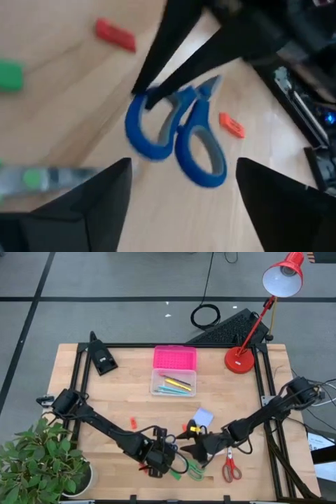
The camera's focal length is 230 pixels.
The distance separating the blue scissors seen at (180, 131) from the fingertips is 3.8 cm.
